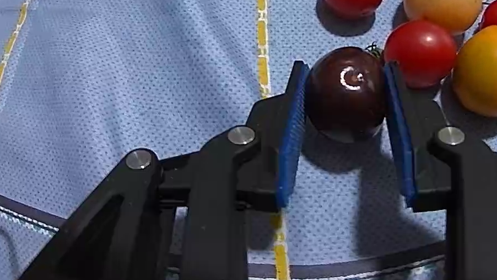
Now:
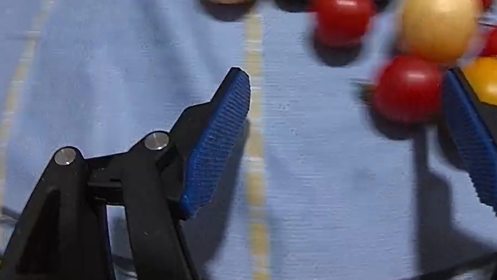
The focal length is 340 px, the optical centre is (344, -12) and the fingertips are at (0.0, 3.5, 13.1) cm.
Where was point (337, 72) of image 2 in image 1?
[348, 40]
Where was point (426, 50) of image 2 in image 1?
[439, 18]
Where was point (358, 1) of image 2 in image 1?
out of view
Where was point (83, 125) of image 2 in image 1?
[77, 96]
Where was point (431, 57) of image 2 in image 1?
[443, 25]
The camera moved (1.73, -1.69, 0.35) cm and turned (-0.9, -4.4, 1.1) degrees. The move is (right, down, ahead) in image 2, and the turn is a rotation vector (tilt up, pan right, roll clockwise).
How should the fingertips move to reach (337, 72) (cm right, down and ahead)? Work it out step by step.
Same point in image 1: (348, 40)
Lens distortion: small
With the camera's turn undone = (348, 40) rotated by (0.9, 4.4, -1.1) degrees = (375, 34)
Shift in x = 375 - 337 = 38 px
Pixels from centre = 375 - 344 = 31 px
Depth = (focal length · move right - pixels from centre · move ahead) / shift = (340 · 1.73 - 31 · 0.35) / 38 = (588.2 - 10.85) / 38 = 577.35 / 38 = 15.2 cm
Right of the camera = (x - centre x) · depth / focal length = (337 - 344) · 15.2 / 340 = -0.3 cm
Down from the camera = (y - centre y) · depth / focal length = (72 - (-12)) · 15.2 / 340 = 3.8 cm
Offset = (right, down, depth) - fingertips = (-0.3, 3.8, 15.2) - (0.0, 3.5, 13.1) = (-0.3, 0.3, 2.1) cm
Between the fingers? no
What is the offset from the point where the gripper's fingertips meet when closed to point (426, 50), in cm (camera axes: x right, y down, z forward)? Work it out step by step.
Same point in image 1: (439, 18)
Lens distortion: small
With the camera's turn undone = (439, 18) rotated by (0.9, 4.4, -1.1) degrees = (468, 11)
Shift in x = 468 - 426 = 42 px
Pixels from centre = 468 - 344 = 124 px
Depth = (focal length · move right - pixels from centre · move ahead) / shift = (340 · 1.73 - 124 · 0.35) / 42 = (588.2 - 43.4) / 42 = 544.8 / 42 = 13.0 cm
Right of the camera ≈ 3.3 cm
Down from the camera ≈ 2.4 cm
Offset = (right, down, depth) - fingertips = (3.3, 2.4, 13.0) - (0.0, 3.5, 13.1) = (3.3, -1.1, -0.1) cm
Between the fingers? maybe
